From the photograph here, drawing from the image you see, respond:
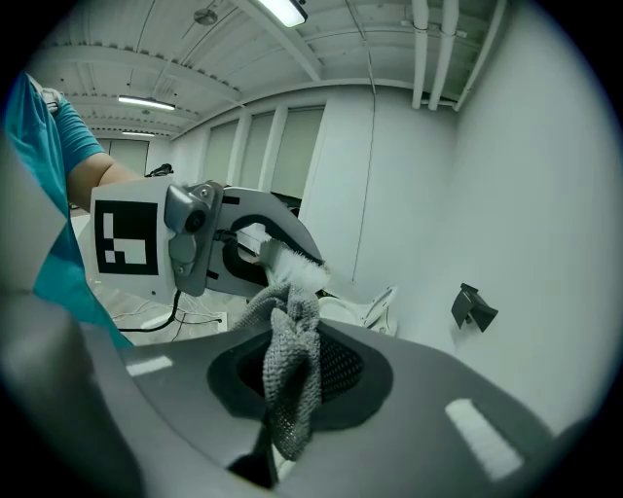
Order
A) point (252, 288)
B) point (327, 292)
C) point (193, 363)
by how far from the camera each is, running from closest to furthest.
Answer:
point (193, 363), point (252, 288), point (327, 292)

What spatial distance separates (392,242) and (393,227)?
16.5 centimetres

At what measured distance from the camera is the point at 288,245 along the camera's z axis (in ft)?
0.450

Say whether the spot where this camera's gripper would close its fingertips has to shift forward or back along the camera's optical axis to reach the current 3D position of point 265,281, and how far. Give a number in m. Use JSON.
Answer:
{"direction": "forward", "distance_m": 0.030}

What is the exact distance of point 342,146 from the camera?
147.9 cm

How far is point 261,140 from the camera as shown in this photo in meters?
2.196

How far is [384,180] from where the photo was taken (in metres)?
1.346

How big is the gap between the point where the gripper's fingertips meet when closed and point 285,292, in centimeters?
2.0

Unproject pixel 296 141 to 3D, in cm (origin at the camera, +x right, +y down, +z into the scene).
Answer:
(-17.8, -155.2, 191.1)

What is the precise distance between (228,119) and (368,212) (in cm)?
349.9

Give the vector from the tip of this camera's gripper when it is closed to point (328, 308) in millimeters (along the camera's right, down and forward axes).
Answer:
(189, 522, 1151)

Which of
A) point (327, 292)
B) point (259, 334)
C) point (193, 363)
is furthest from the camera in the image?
point (327, 292)

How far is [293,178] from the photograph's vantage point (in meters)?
2.058

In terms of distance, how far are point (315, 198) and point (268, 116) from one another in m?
1.911

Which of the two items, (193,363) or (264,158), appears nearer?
(193,363)

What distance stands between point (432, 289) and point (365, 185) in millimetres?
1181

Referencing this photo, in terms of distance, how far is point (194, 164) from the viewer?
3.033 metres

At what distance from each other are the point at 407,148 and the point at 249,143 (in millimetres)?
2602

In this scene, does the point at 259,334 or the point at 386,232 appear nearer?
the point at 259,334

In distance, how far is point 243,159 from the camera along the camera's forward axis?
2.476 metres

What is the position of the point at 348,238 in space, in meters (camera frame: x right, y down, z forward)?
(0.469, -0.078, 1.656)

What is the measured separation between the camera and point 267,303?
10.3 cm

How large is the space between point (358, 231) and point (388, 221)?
34.2cm

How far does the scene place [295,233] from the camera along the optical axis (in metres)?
0.130

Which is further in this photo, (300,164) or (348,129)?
(300,164)

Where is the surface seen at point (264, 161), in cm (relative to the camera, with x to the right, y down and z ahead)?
(-69.1, -131.2, 206.5)

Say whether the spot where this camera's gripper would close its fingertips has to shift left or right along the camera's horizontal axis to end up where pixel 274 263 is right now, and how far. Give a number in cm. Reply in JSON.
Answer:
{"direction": "left", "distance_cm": 2.5}
